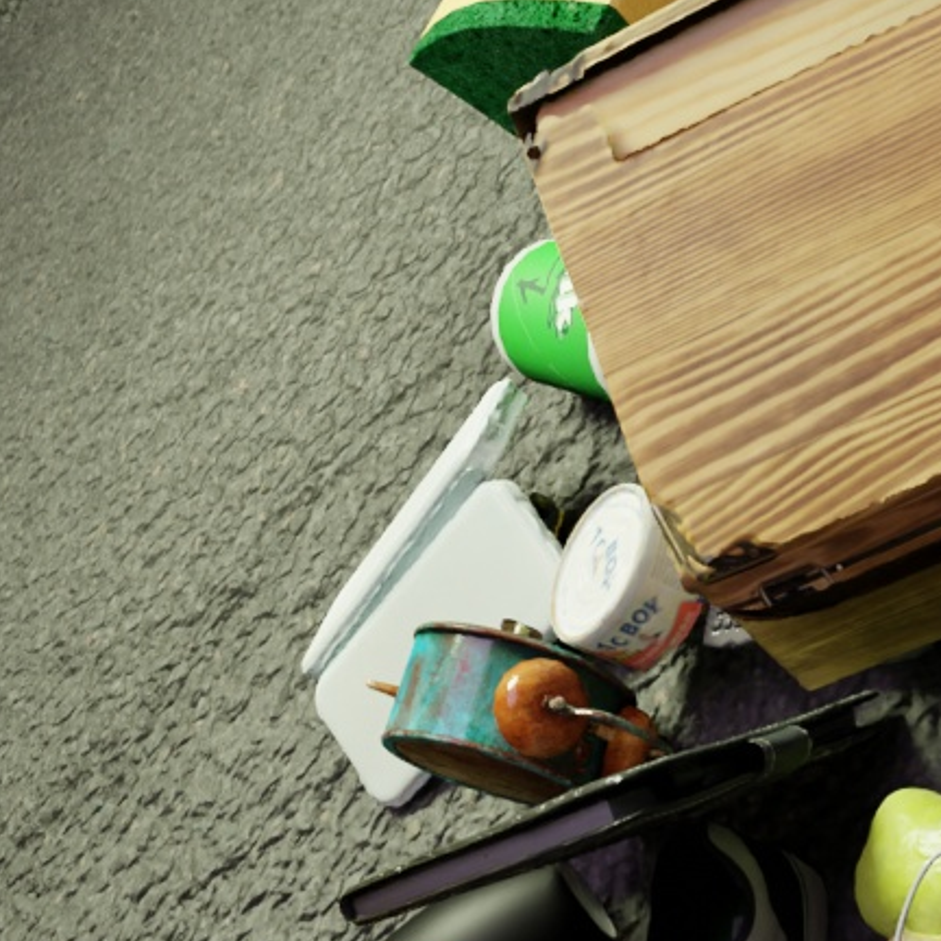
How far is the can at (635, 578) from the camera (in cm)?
97.5
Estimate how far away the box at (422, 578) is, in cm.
112.3
